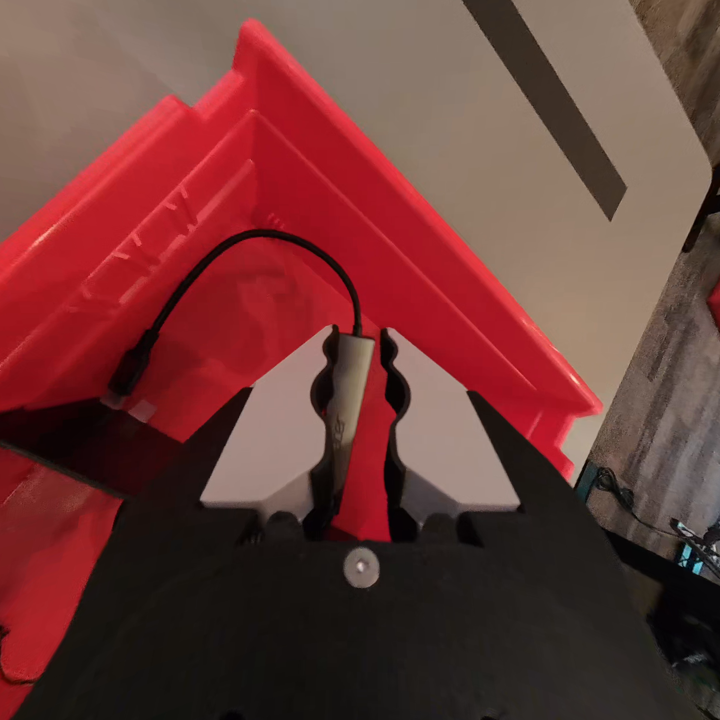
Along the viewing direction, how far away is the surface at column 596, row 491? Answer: 141.9 centimeters.
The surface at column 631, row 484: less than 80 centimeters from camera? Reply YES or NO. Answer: NO
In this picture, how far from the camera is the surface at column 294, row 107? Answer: Its depth is about 10.3 centimeters.
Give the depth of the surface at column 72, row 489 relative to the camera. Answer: Close to 15.5 centimeters.
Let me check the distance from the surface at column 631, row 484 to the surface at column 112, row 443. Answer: It comes to 211.2 centimeters.
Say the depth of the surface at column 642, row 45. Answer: 32.0 centimeters.
